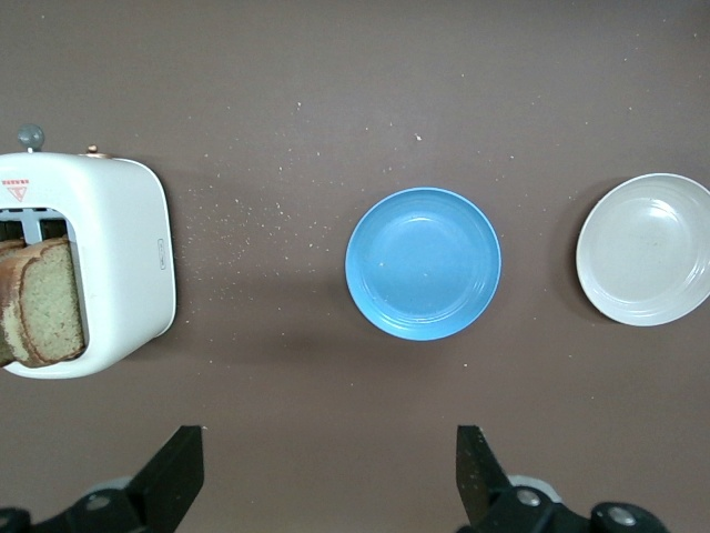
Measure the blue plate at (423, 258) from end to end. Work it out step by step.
Actual size ~ 19.8 cm
Endpoints: (368, 318), (478, 209)
Size in pixels = sqrt((478 - 368)**2 + (318 - 209)**2) = 155 px
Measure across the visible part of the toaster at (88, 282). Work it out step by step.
Actual size ~ 21.8 cm
Endpoints: (83, 154), (92, 373)
Size in pixels = sqrt((92 - 83)**2 + (373 - 154)**2) = 219 px
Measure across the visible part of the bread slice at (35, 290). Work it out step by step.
Actual size ~ 10.5 cm
Endpoints: (29, 245), (47, 365)
Size in pixels = sqrt((47 - 29)**2 + (365 - 245)**2) = 121 px
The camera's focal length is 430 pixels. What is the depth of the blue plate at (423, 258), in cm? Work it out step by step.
Distance from the camera = focal length * actual size / size in pixels = 430 * 19.8 / 155 = 54.9 cm
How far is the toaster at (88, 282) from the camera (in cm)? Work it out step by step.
Distance from the camera = focal length * actual size / size in pixels = 430 * 21.8 / 219 = 42.8 cm
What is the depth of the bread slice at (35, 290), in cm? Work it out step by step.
Distance from the camera = focal length * actual size / size in pixels = 430 * 10.5 / 121 = 37.3 cm
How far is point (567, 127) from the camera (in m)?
0.541
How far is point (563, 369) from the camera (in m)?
0.601
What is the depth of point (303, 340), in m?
0.590
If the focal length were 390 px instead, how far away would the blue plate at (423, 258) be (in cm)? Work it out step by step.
Distance from the camera = focal length * actual size / size in pixels = 390 * 19.8 / 155 = 49.8 cm
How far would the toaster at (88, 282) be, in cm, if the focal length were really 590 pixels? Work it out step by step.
Distance from the camera = focal length * actual size / size in pixels = 590 * 21.8 / 219 = 58.7 cm
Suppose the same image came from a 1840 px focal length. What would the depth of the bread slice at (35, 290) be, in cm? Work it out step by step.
Distance from the camera = focal length * actual size / size in pixels = 1840 * 10.5 / 121 = 159.7 cm
